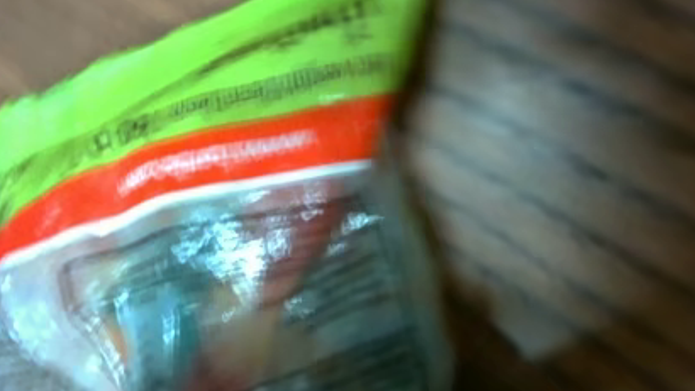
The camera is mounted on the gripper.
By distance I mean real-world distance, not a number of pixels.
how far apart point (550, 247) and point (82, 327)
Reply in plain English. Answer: My estimate is 77 mm.
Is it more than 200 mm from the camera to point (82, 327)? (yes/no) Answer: No
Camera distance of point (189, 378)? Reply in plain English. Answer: About 79 mm from the camera.
